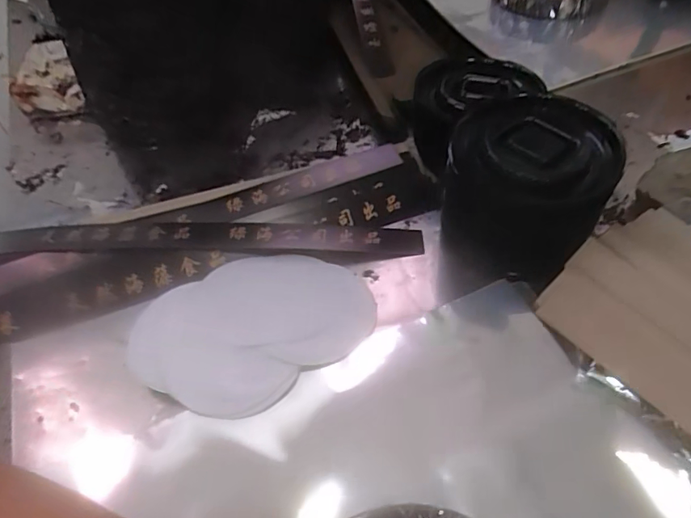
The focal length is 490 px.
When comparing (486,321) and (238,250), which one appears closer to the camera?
(486,321)

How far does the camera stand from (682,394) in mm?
381

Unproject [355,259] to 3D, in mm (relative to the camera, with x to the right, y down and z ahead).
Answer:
(11, 2, 538)

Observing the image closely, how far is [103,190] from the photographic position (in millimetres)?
659

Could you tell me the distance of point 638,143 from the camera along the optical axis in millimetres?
627

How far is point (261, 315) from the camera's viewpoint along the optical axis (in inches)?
18.89

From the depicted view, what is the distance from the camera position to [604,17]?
836 mm

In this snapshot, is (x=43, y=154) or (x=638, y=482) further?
(x=43, y=154)

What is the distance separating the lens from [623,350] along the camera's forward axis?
1.339 ft

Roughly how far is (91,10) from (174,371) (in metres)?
0.416

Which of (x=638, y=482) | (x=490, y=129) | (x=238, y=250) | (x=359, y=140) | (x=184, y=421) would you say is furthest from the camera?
(x=359, y=140)

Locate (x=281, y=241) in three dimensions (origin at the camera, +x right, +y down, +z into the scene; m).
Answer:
(-0.070, -0.018, 0.546)

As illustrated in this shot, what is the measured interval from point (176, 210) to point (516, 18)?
660mm

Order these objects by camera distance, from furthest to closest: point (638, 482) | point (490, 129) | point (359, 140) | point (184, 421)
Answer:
point (359, 140) > point (490, 129) > point (184, 421) > point (638, 482)

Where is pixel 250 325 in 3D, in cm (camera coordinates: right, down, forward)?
(-9.1, 6.5, 47.3)

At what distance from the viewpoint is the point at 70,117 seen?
30.42 inches

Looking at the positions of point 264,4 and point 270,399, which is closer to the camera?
point 270,399

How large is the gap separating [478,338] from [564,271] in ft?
0.341

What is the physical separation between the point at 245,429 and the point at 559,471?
0.896 feet

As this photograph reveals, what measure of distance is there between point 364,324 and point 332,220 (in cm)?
14.4

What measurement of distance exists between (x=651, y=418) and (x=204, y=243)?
0.463 m

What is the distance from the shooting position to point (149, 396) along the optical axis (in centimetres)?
44.5

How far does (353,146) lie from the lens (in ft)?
2.219
